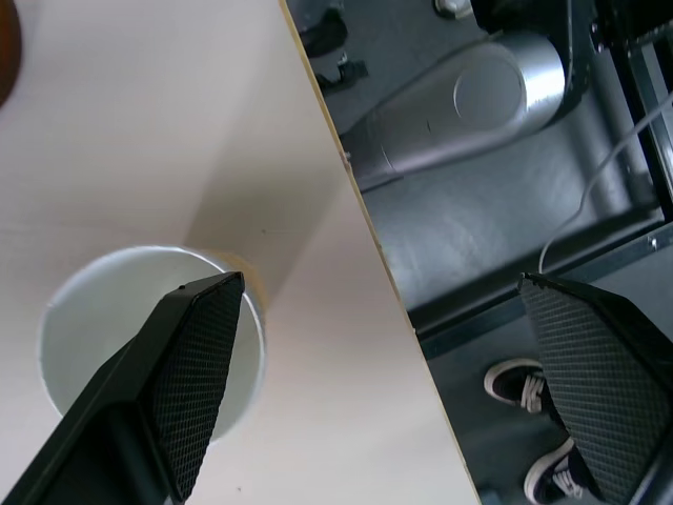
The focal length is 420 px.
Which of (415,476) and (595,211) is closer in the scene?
(415,476)

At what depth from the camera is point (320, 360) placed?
0.240 metres

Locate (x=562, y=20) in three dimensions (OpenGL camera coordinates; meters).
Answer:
(0.165, 0.172, -0.300)

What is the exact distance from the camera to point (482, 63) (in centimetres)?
33.2

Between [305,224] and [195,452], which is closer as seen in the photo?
[195,452]

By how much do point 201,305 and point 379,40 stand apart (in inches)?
37.07

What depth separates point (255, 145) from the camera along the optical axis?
0.220m

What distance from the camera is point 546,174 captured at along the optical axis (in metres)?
0.947

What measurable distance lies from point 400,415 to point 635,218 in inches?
39.62

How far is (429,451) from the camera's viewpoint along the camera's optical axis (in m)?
0.258

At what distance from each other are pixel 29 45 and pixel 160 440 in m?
0.229

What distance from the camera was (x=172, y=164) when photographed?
0.218m

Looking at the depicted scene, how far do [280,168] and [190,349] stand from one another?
0.537ft

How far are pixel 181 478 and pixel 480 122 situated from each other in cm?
35.4

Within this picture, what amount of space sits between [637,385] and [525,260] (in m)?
1.000

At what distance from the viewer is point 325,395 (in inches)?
9.59

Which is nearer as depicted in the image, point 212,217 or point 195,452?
point 195,452

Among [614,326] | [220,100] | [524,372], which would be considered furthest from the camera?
[524,372]

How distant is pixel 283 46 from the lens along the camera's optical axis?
0.216 m

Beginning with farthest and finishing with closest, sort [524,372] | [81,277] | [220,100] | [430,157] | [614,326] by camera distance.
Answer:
[524,372], [430,157], [220,100], [81,277], [614,326]

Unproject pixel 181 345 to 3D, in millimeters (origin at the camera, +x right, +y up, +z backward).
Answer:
(-25, -15, -68)

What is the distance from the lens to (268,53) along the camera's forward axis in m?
0.215

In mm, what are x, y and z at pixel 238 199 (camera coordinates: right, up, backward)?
(-53, 29, -223)
